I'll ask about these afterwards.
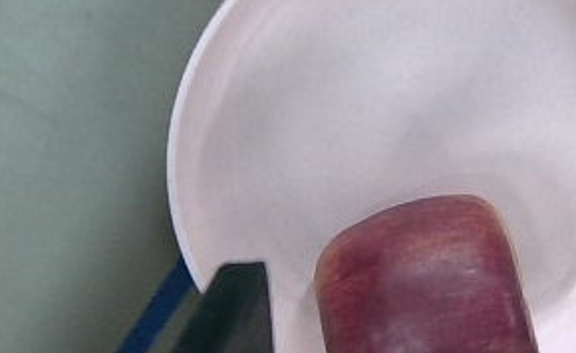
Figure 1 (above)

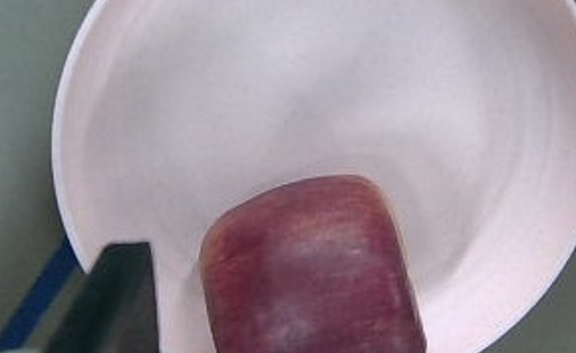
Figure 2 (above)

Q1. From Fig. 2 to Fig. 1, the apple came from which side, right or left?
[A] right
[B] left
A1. [B] left

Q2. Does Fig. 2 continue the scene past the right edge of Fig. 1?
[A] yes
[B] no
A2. [A] yes

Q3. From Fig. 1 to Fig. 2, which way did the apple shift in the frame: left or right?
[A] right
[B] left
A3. [B] left

